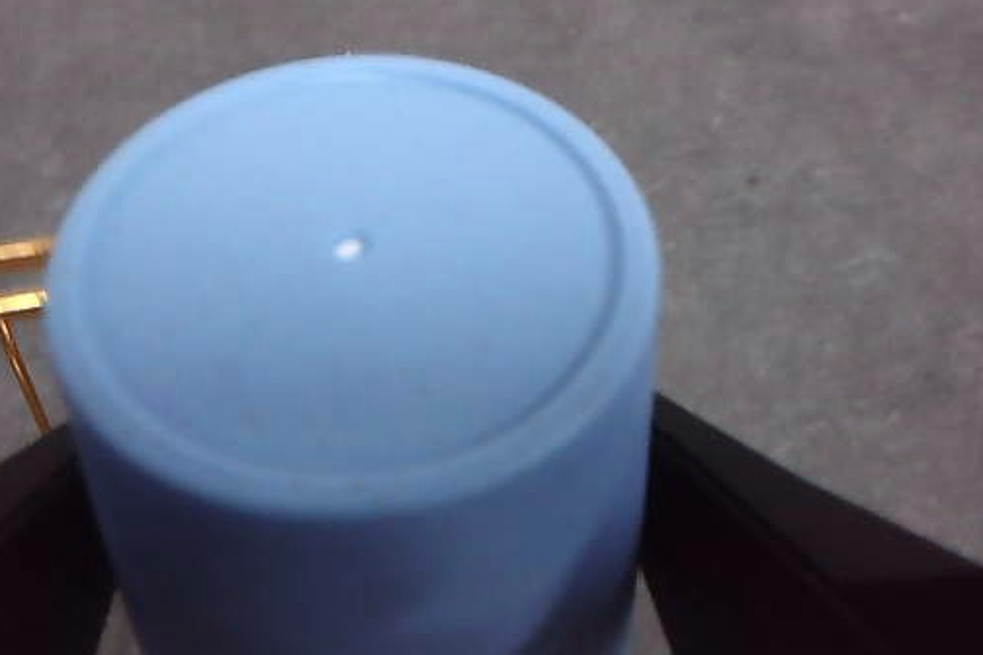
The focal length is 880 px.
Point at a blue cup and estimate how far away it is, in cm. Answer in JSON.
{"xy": [352, 313], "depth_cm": 7.9}
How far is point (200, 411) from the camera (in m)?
0.072
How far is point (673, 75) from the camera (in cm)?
50.2
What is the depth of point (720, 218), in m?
0.424
